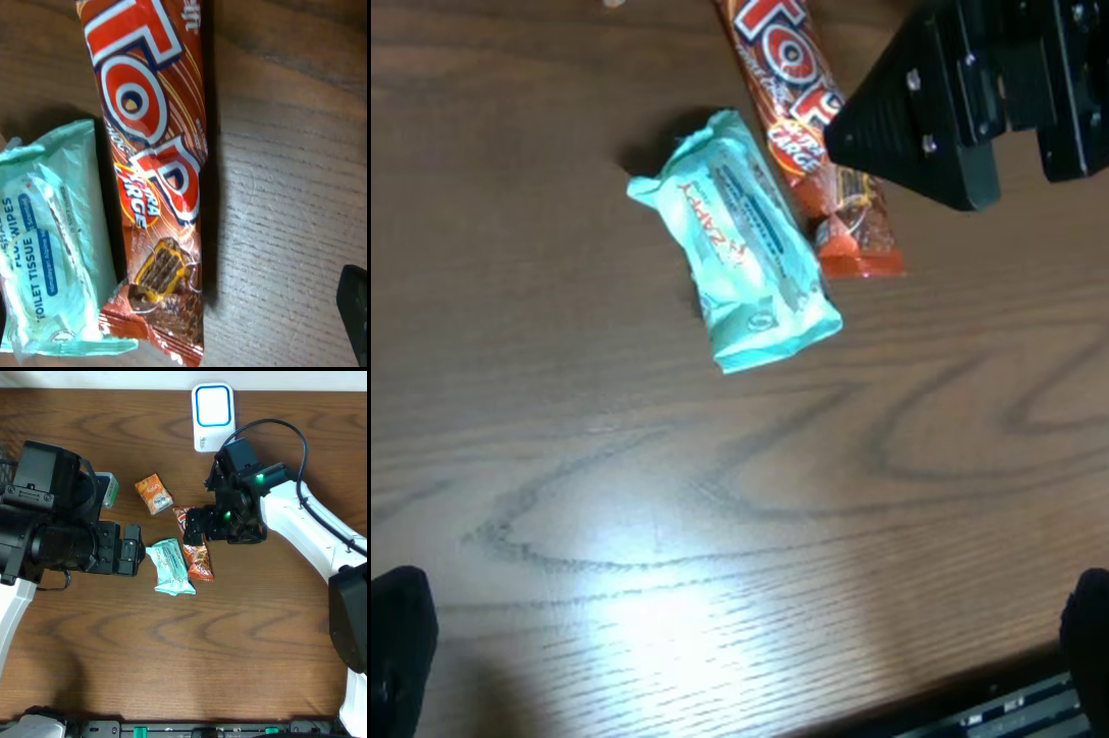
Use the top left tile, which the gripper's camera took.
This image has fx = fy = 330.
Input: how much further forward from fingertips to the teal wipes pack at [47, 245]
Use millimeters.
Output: 51 millimeters
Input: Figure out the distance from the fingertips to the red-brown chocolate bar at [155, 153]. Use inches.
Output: 2.1 inches
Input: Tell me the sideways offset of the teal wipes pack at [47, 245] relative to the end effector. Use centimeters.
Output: left by 5.1 centimeters
